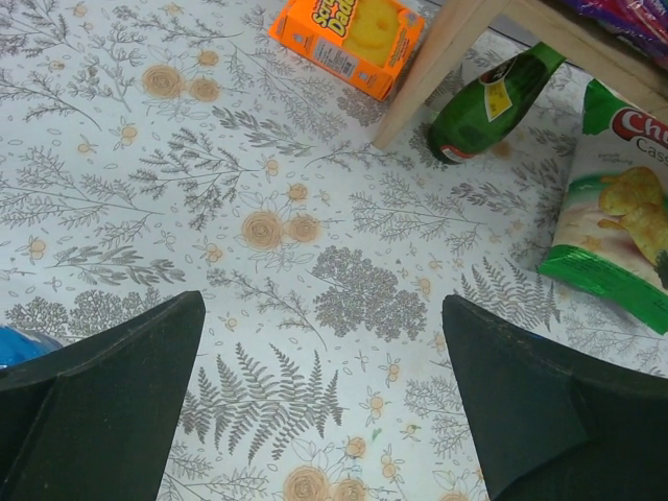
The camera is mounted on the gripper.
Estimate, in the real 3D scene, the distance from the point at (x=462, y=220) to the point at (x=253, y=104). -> Roughly 0.265 meters in a straight line.
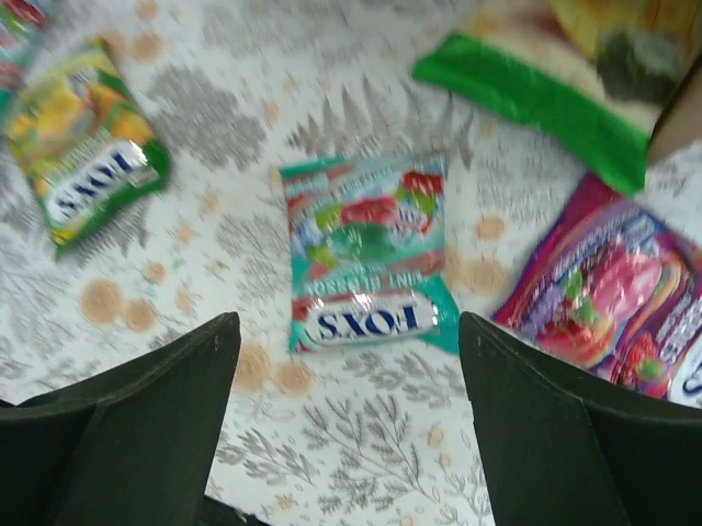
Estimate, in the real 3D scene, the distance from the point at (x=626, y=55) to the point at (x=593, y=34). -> Roughly 0.024 meters in a straight line.
